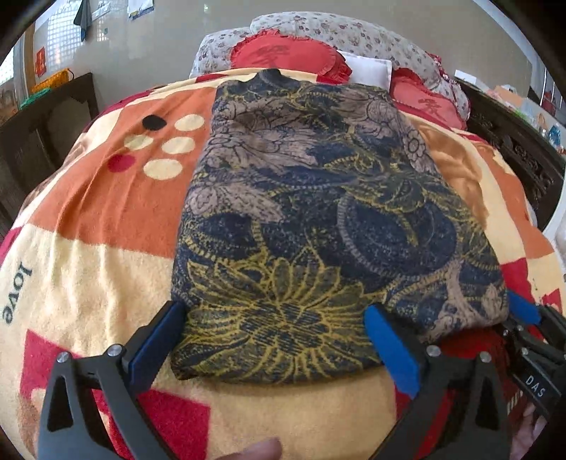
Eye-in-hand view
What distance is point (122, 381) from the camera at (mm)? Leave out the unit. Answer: 46
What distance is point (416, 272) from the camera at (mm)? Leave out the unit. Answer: 100
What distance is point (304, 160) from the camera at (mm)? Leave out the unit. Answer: 152
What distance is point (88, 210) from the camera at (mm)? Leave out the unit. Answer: 130
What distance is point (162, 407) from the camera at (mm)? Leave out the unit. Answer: 69
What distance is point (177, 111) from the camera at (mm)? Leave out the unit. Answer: 221
